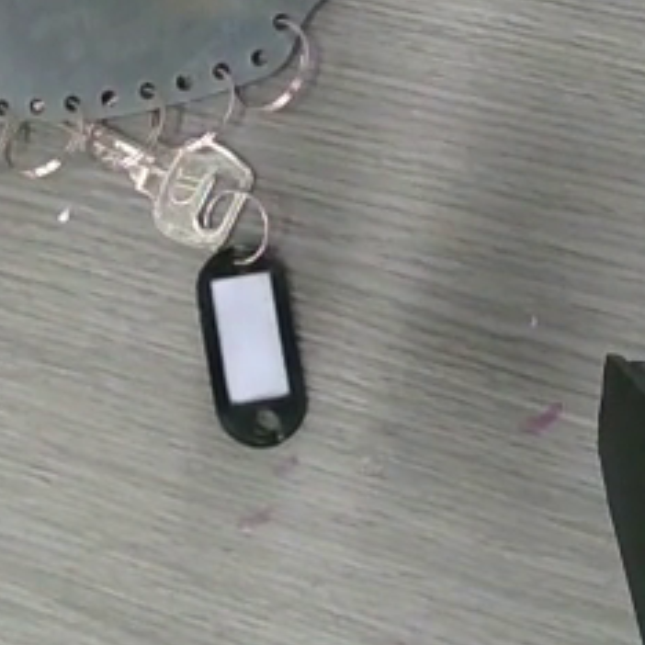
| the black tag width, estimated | 2 cm |
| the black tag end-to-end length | 5 cm |
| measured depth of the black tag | 25 cm |
